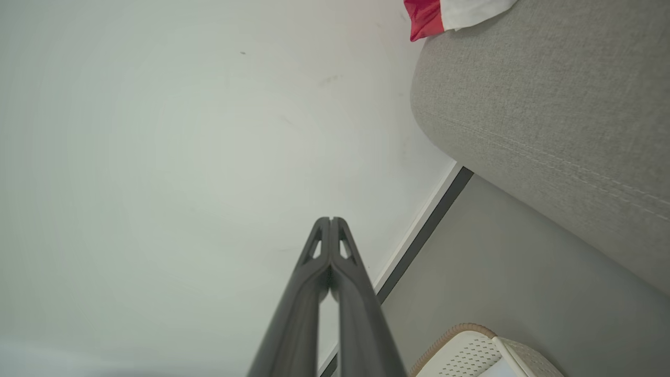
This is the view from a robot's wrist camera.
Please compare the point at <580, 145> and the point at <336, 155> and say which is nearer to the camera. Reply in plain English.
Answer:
Pretty sure it's the point at <580, 145>.
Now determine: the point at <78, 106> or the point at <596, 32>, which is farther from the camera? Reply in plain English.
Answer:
The point at <78, 106> lies farther out.
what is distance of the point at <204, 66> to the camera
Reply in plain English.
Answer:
Approximately 46.6 cm.
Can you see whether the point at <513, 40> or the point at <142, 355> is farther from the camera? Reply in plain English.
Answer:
I'd go with the point at <142, 355>.
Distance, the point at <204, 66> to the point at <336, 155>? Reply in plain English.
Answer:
Somewhere around 30.9 cm.
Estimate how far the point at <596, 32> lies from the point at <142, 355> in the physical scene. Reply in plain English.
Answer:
I get 120.5 cm.
